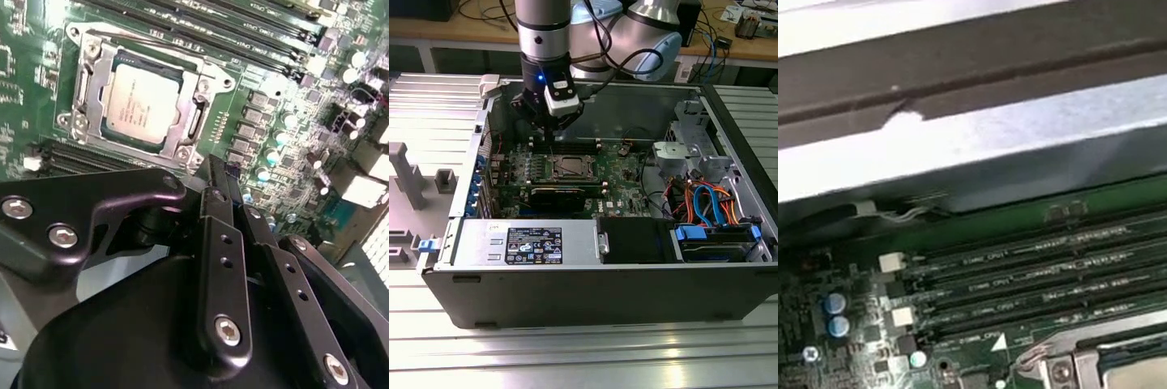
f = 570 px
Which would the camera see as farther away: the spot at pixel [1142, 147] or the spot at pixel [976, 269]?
the spot at pixel [976, 269]
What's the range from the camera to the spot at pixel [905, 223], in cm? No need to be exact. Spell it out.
twenty-two centimetres
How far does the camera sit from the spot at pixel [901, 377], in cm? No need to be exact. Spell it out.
twenty-two centimetres
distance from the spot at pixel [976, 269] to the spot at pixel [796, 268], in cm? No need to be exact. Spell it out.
seven centimetres
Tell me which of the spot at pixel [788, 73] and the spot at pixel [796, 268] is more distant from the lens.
the spot at pixel [796, 268]
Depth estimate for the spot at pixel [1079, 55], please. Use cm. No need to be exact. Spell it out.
eight centimetres
